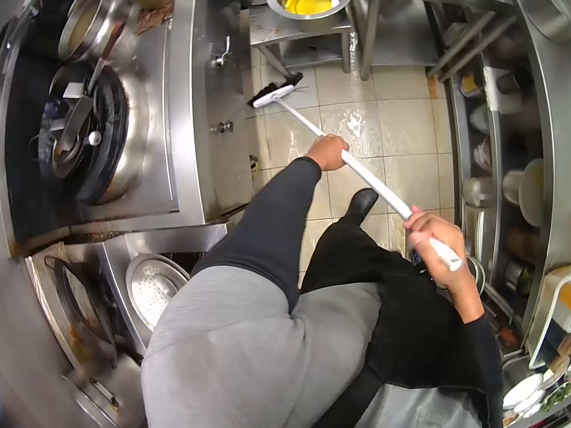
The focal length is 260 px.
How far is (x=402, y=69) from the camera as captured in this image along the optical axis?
1.12 metres

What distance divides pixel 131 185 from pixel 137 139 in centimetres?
15.6

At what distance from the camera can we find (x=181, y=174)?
24.76 inches

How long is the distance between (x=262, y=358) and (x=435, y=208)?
1358 mm

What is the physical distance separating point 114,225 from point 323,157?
730 millimetres

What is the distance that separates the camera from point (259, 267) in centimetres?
21.1

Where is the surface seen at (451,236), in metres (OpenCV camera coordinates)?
(0.234, 0.033, 0.308)

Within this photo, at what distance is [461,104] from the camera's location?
93.9 centimetres

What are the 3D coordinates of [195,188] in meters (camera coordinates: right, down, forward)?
(-0.229, -0.063, 0.623)

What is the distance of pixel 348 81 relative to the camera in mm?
1207

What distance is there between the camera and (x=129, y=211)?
77.8cm

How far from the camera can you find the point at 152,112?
2.238 feet

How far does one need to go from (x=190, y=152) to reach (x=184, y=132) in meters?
0.06

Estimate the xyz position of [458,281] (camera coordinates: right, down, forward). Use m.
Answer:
(0.250, 0.101, 0.303)

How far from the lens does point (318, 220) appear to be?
1370 mm

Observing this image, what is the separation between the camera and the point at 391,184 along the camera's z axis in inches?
49.95

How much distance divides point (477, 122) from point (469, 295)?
3.245ft
